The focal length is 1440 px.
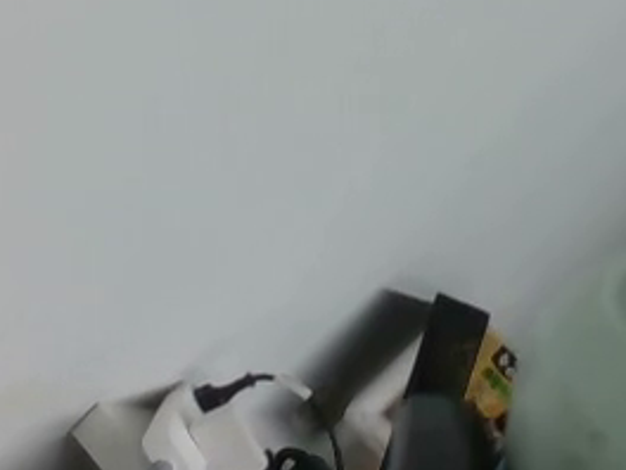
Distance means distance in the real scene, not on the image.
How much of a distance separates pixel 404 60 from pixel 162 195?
249 millimetres

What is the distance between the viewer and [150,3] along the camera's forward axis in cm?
78.2

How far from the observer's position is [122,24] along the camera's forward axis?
777 mm

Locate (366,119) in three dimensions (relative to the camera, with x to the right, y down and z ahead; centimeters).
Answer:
(4.4, -9.4, 117.2)

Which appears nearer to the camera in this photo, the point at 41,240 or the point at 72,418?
the point at 41,240

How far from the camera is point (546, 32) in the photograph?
4.418 feet

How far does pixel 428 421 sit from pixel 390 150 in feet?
3.836

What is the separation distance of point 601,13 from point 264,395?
0.507m

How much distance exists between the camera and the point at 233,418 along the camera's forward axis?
51.34 inches

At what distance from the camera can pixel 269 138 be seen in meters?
1.050

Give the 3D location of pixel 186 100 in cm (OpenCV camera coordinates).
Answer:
(-8.0, -8.5, 90.7)

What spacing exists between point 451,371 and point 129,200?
1.102 m

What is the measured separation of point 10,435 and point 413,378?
2.607ft

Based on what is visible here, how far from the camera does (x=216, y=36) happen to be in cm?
87.0

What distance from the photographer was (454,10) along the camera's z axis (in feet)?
3.706

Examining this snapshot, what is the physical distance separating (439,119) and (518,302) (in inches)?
43.12

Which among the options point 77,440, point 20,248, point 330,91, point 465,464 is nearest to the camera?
point 465,464

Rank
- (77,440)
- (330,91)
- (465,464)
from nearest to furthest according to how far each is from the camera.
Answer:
(465,464) < (330,91) < (77,440)

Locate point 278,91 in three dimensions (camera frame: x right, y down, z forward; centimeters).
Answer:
(-2.4, -10.0, 100.1)

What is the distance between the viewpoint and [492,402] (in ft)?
7.452

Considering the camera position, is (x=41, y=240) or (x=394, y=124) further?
(x=394, y=124)

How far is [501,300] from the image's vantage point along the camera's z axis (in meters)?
2.226

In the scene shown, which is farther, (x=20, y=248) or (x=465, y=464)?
(x=20, y=248)
